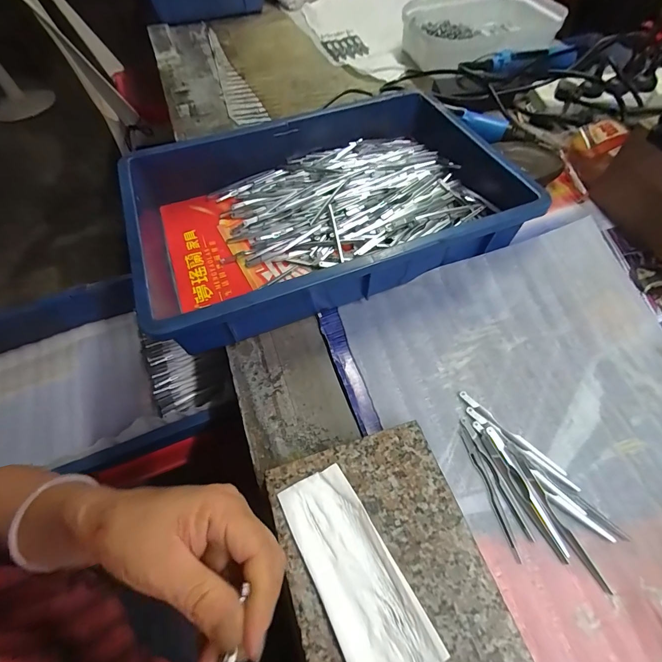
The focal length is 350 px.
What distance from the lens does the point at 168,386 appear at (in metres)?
0.49

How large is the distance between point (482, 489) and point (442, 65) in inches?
28.47

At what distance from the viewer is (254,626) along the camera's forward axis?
0.17m

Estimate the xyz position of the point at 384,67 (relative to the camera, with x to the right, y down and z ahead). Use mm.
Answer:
(110, -536, 707)

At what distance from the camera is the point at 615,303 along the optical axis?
1.204 feet

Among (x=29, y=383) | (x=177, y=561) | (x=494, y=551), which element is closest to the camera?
(x=177, y=561)

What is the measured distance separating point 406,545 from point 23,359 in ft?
2.15

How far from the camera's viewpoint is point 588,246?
0.38 metres

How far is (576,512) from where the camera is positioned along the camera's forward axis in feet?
0.91

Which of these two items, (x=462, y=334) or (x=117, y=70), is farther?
(x=117, y=70)

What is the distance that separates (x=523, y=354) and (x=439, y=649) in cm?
26.2

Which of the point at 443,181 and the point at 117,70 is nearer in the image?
the point at 443,181

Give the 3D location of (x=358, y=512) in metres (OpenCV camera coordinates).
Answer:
(0.020, 0.132, 0.252)

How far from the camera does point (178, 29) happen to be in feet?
2.84

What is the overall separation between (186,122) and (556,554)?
0.79 meters

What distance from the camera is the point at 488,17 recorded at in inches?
28.21

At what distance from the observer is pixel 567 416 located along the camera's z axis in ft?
1.05

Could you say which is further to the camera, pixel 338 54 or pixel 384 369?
pixel 338 54

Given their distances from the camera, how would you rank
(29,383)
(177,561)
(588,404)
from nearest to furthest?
(177,561)
(588,404)
(29,383)

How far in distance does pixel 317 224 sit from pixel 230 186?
0.16 m

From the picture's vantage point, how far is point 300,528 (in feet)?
0.82

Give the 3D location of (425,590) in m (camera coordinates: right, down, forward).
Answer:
(0.063, 0.174, 0.231)

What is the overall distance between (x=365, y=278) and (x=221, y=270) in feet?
0.61
